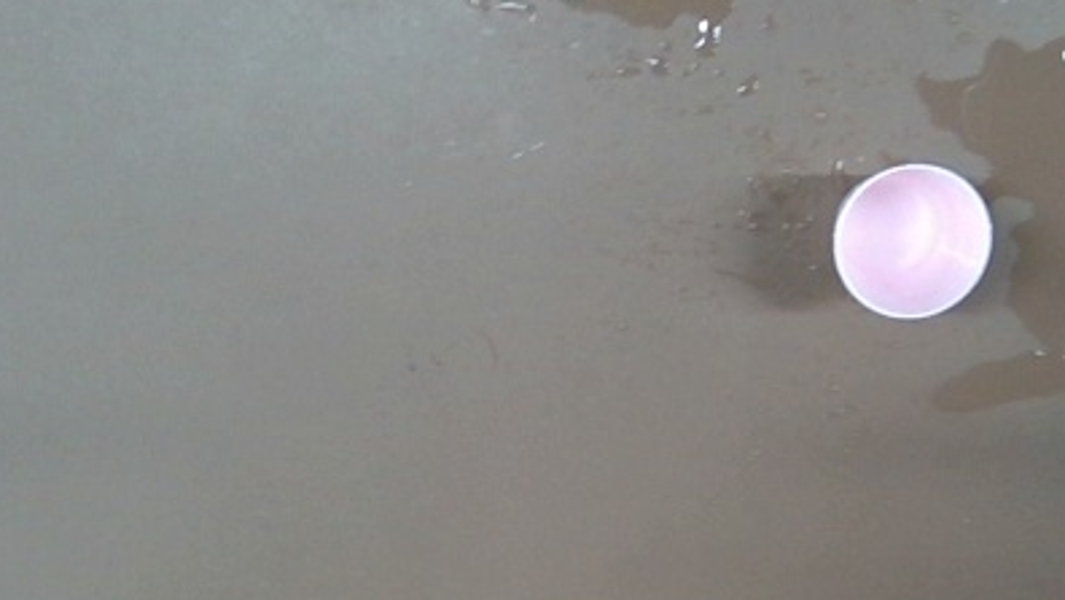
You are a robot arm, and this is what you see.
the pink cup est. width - 0.078 metres
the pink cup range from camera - 0.553 metres
